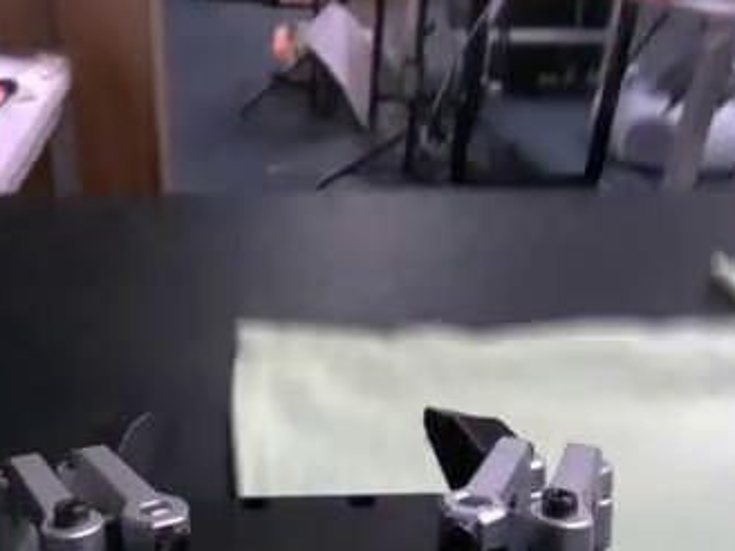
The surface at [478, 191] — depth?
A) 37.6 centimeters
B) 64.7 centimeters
B)
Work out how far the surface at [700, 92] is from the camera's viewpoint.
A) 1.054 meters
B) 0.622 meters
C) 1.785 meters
C)
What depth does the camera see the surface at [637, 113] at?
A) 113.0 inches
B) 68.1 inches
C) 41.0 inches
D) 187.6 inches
A)
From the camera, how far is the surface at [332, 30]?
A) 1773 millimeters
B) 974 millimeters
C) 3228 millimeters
C)
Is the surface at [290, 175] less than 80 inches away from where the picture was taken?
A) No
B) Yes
A)
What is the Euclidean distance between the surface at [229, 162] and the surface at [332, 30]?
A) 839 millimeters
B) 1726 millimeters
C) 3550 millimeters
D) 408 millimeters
A)
